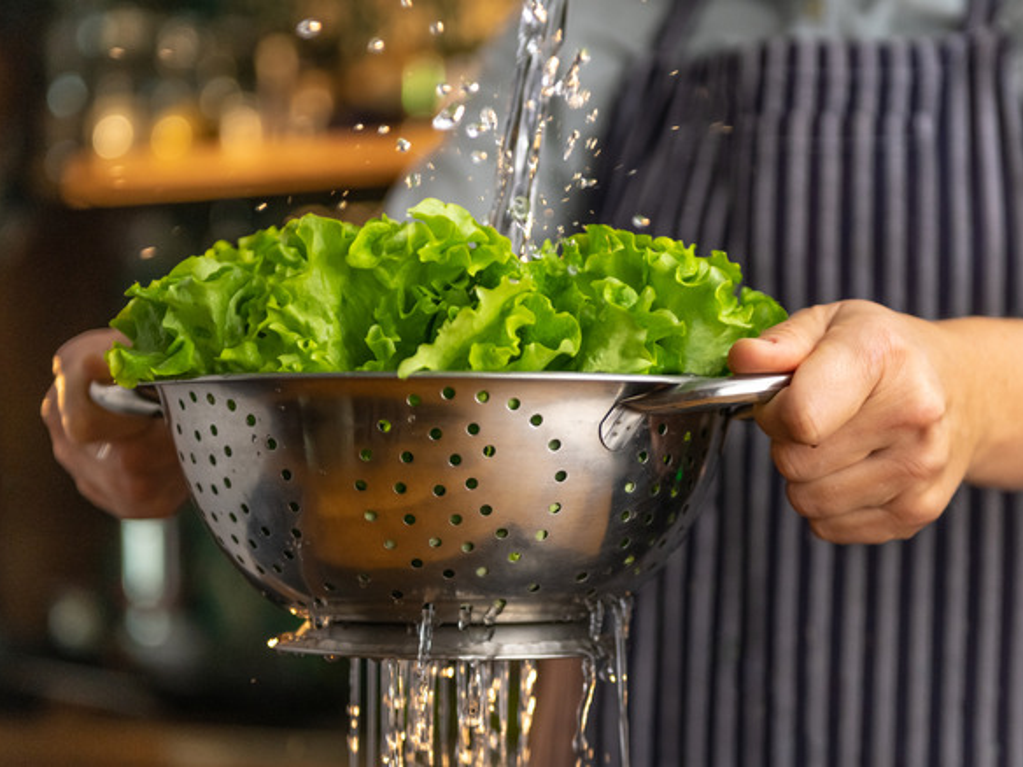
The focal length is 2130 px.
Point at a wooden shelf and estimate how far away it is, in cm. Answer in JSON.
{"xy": [246, 168], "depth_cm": 227.4}
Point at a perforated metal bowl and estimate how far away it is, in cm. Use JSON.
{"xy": [449, 494], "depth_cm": 77.6}
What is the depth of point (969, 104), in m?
1.237
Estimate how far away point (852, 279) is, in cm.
122.7
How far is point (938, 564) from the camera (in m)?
1.200
